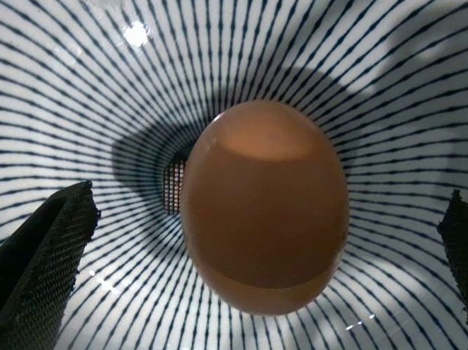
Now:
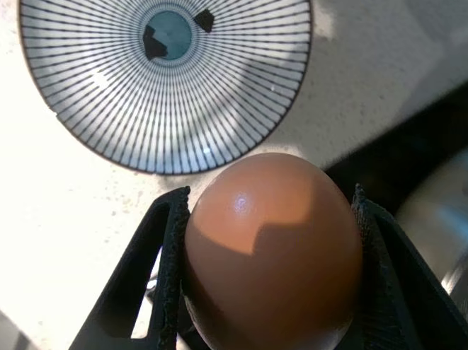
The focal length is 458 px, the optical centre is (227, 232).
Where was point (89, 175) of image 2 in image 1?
hidden
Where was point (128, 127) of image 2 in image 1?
[108, 302]
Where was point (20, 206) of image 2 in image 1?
out of view
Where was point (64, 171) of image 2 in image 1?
out of view
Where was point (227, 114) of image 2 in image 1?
[294, 321]
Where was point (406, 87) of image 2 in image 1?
out of view
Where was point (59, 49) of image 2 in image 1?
out of view
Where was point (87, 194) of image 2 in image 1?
hidden
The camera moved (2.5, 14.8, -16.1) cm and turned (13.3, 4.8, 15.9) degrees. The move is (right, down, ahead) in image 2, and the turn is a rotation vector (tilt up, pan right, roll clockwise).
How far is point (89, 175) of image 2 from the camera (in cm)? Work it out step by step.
In image 1: hidden, so can't triangulate
Depth ≈ 33.4 cm
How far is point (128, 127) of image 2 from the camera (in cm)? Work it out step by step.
In image 1: (108, 302)
Lens distortion: small
Without the rotation = (108, 302) rotated by (-13.3, -4.8, -15.9) degrees = (98, 459)
Disparity in y = 459 - 127 = 332 px
Pixels from centre = 459 - 232 = 227 px
Depth = (focal length * move down - pixels from centre * move ahead) / disparity = (458 * 14.8 - 227 * (-16.1)) / 332 = (6778.4 - (-3654.7)) / 332 = 10433.1 / 332 = 31.4 cm
